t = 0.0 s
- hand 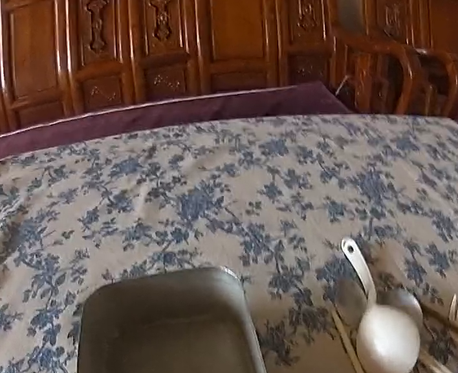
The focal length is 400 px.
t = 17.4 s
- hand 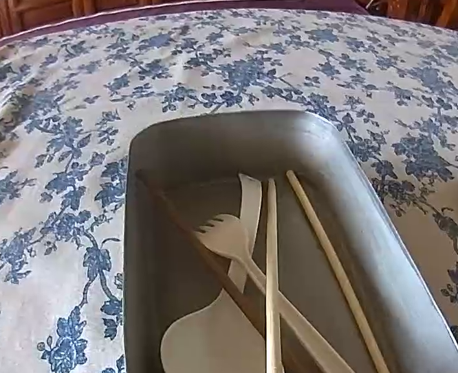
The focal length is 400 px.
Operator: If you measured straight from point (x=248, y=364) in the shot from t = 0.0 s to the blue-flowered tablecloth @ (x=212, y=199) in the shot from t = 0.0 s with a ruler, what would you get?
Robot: approx. 0.25 metres
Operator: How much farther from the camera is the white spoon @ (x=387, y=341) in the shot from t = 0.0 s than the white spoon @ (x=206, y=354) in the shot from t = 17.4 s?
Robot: 0.10 metres
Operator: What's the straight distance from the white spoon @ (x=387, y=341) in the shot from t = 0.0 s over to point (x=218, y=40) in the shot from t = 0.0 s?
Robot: approx. 1.23 metres
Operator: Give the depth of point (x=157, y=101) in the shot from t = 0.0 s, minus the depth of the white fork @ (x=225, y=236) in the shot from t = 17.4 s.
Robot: 1.11 metres
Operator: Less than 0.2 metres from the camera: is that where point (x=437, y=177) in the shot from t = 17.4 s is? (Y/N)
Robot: N
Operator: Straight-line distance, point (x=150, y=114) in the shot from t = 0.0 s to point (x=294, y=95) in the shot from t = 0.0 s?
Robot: approx. 0.45 metres
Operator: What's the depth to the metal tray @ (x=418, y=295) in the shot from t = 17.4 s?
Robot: approx. 0.15 metres
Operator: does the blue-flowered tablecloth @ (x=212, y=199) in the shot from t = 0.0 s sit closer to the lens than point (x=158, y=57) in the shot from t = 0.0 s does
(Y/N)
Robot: Y
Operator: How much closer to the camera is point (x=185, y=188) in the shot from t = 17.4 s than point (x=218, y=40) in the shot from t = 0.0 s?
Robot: 1.04 metres
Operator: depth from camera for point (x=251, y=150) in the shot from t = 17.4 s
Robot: approx. 0.26 metres
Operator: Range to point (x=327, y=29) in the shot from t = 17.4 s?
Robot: approx. 0.57 metres
